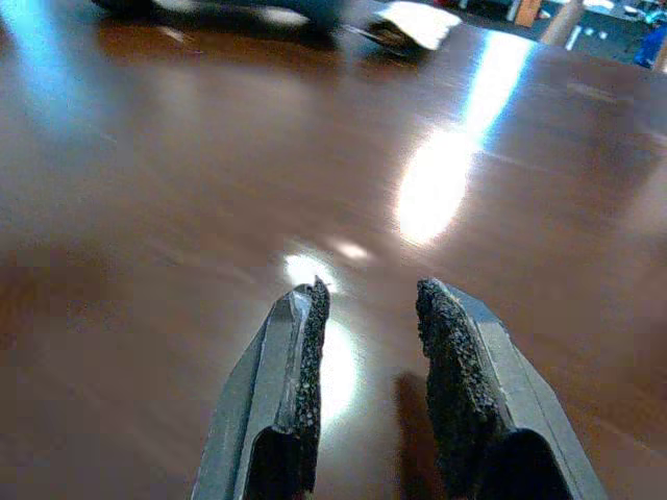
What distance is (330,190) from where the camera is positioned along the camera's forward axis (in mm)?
192

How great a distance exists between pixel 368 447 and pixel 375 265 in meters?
0.068

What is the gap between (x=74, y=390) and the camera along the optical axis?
0.360 ft

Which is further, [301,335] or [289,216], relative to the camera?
[289,216]

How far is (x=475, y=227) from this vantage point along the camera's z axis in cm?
18.4

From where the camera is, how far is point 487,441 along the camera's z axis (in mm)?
69

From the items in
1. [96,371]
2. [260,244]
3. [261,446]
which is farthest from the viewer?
[260,244]

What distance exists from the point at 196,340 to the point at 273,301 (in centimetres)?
2.7

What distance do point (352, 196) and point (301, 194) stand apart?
2.3 centimetres

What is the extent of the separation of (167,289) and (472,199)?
0.141 metres

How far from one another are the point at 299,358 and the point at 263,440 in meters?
0.016

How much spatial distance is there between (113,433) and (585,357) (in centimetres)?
13.9

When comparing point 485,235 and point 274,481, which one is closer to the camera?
point 274,481

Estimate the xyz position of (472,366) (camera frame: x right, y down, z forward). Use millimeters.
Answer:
(25, 22, 77)

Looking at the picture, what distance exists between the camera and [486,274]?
0.160 meters

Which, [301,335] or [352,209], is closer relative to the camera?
[301,335]

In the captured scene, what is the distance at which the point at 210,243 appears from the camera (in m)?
0.158

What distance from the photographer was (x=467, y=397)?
73mm

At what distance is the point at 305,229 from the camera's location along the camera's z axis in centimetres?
16.9

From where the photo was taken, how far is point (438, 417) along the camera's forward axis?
0.090m

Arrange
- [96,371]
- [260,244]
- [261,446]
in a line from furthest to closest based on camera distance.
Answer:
[260,244] > [96,371] > [261,446]

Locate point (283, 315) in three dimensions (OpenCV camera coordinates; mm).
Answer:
(-10, 14, 88)

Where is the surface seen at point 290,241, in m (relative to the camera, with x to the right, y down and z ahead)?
(-0.016, -0.002, 0.162)
